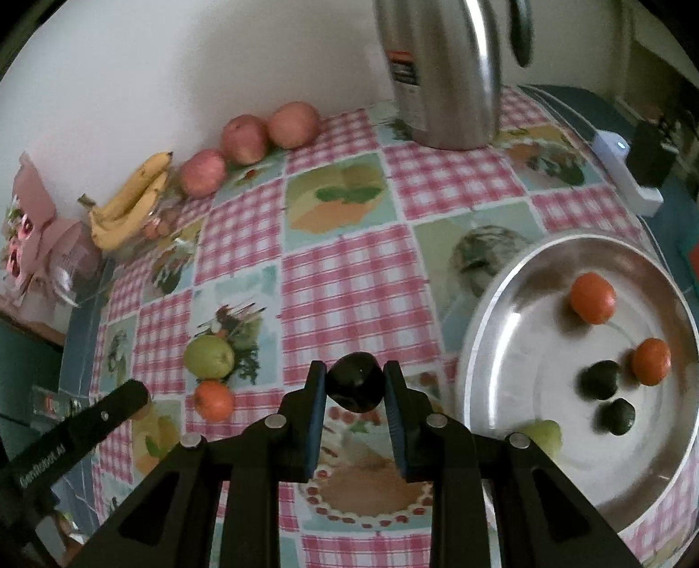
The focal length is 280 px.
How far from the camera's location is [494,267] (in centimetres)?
19.8

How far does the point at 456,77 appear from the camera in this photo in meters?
0.19

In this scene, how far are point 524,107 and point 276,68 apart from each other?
0.36 meters

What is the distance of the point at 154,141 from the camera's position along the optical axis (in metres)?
0.34

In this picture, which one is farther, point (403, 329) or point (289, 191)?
point (289, 191)

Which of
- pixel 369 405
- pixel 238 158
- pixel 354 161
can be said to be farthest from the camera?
pixel 238 158

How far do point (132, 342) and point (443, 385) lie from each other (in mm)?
388

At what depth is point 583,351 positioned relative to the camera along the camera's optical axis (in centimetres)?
14.7

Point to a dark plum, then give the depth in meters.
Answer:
[354,387], 0.107 meters

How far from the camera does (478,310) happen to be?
0.515ft

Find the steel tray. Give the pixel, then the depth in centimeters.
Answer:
(498, 313), 16.1 centimeters

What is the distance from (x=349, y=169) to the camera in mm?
295

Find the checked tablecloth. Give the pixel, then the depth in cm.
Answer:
(353, 277), 23.2 cm

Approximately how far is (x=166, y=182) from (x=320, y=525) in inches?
19.25

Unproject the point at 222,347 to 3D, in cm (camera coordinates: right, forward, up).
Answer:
(-10.7, 21.1, -5.3)

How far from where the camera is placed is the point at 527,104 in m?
0.28

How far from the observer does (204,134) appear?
0.36 meters

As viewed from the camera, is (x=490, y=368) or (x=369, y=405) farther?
(x=490, y=368)

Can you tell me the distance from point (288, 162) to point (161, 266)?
23.1 centimetres

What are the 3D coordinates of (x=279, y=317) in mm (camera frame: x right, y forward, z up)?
(-62, 237, -29)
